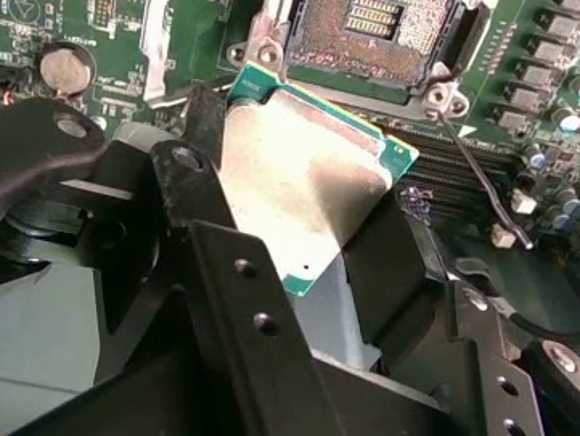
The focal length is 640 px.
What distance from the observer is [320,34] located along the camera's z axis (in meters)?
0.245

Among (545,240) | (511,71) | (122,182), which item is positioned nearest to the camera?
(122,182)

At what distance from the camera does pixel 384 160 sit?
0.483 feet

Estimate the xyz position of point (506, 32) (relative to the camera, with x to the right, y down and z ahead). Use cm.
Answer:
(8.4, -7.2, 24.9)

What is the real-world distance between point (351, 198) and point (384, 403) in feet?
0.210

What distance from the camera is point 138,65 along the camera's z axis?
0.255m

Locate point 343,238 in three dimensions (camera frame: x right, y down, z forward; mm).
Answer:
(12, 5, 152)

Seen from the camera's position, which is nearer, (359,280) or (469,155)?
(359,280)

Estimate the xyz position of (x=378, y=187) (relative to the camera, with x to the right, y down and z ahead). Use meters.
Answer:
(0.020, -0.007, 0.146)

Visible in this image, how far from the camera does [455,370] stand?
4.06 inches

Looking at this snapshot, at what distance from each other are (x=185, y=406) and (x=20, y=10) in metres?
0.216

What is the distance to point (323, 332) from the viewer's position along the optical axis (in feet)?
0.785

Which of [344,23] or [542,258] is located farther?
[542,258]

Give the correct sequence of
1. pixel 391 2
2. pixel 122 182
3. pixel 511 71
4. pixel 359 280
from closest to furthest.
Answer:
pixel 122 182 → pixel 359 280 → pixel 391 2 → pixel 511 71

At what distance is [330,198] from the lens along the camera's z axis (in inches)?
5.77

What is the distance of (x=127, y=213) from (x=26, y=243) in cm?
1.7

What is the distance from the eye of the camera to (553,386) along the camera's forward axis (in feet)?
0.359

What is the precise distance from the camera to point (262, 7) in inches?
9.24

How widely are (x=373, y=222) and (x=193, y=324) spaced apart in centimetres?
7.2

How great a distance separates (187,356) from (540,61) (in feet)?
0.728

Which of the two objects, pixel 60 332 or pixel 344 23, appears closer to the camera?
pixel 344 23

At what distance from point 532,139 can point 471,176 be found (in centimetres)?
3.0

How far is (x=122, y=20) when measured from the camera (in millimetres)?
243
